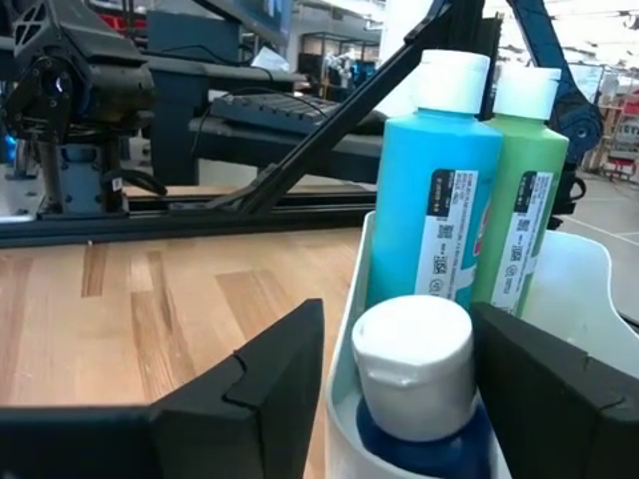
[INFO] the white cap seen at [527, 85] width (real): 26 millimetres
[INFO] front-most of the white cap seen at [527, 85], the blue bottle seen at [441, 147]: the blue bottle
[INFO] the green bottle seen at [533, 157] camera range: 190 millimetres
